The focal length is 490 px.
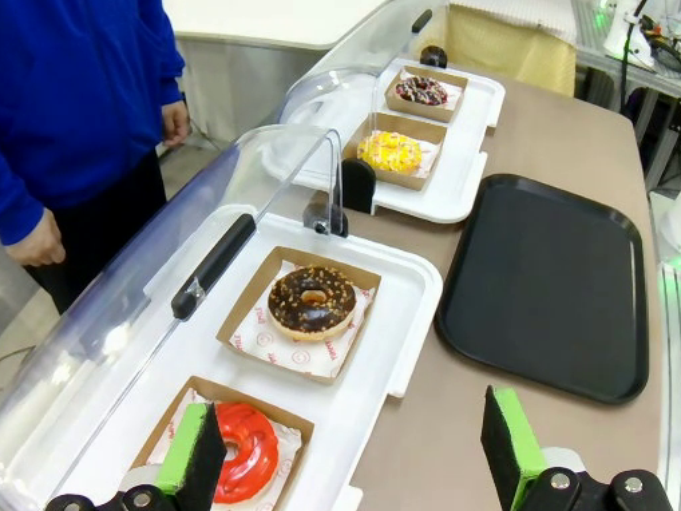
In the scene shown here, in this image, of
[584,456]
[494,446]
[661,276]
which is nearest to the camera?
[494,446]

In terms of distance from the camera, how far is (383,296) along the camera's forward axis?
54.5 cm

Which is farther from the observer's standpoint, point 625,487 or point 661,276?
point 661,276

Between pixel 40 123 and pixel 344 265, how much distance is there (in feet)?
1.583

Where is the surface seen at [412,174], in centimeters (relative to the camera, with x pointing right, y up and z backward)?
(10.6, 11.8, -69.6)

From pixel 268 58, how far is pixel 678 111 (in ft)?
4.804

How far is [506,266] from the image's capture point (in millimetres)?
594

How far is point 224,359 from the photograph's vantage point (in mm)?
487

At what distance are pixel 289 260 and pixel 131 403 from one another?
240mm

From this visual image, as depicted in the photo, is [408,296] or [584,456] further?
[408,296]

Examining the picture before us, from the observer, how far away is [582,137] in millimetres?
835

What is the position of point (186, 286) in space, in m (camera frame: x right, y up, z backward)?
(-0.098, -0.020, -0.298)

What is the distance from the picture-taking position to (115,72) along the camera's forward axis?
0.672 metres

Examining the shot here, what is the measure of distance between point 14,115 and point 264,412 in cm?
53.8

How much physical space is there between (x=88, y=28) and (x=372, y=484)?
696mm

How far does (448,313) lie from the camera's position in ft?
1.770

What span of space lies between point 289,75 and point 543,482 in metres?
1.436

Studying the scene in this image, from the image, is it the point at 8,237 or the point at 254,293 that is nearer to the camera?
the point at 254,293

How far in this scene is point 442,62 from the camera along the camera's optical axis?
90.6 cm

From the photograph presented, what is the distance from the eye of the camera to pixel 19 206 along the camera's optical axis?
60.7 centimetres

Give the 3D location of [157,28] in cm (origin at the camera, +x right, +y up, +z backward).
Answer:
(-33.2, 41.9, -78.1)

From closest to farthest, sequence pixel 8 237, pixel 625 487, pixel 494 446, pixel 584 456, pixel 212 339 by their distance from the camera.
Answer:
pixel 625 487
pixel 494 446
pixel 584 456
pixel 212 339
pixel 8 237

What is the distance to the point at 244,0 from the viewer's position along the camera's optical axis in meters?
1.315
